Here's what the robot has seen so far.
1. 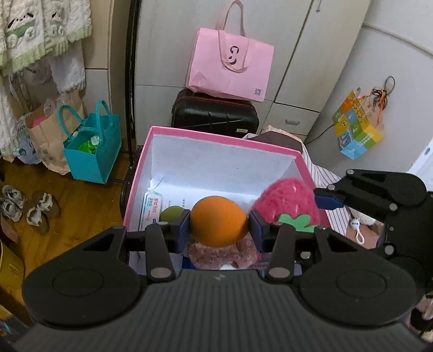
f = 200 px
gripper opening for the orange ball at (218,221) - 4 cm
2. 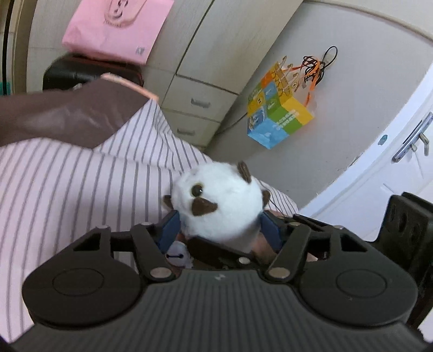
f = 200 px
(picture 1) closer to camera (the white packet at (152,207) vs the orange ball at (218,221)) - The orange ball
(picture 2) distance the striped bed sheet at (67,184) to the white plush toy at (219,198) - 13 cm
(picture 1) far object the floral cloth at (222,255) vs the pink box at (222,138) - The pink box
